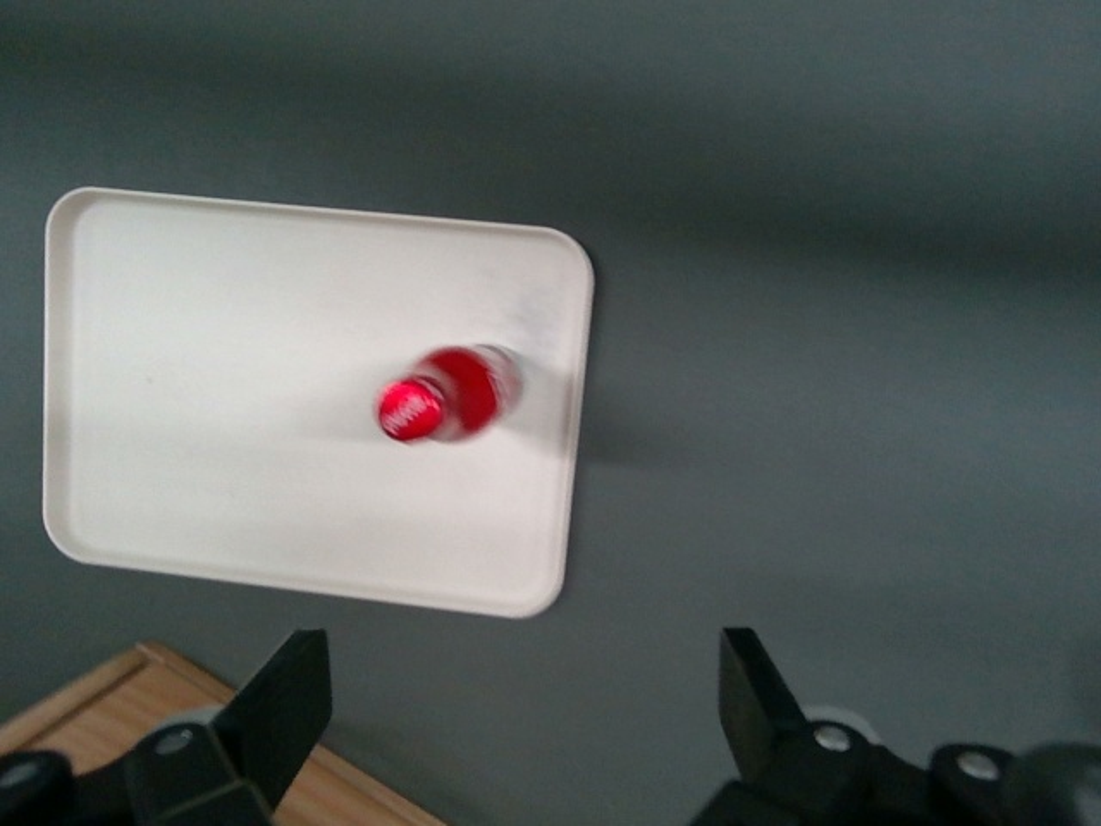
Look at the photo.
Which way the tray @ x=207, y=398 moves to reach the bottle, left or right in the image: right.
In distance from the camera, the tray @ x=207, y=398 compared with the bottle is farther.
